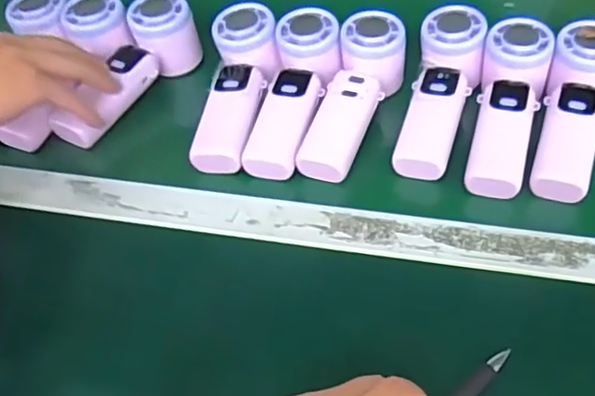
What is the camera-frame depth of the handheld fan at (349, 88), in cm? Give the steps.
Edge pixels: (387, 11), (328, 183)
Actual span across the view ≈ 15.4 cm
Span in pixels = √((387 - 328)² + (183 - 11)²) = 182 px
Focal length ≈ 600 px
Depth = focal length · actual span / span in pixels = 600 · 15.4 / 182 = 50.8 cm
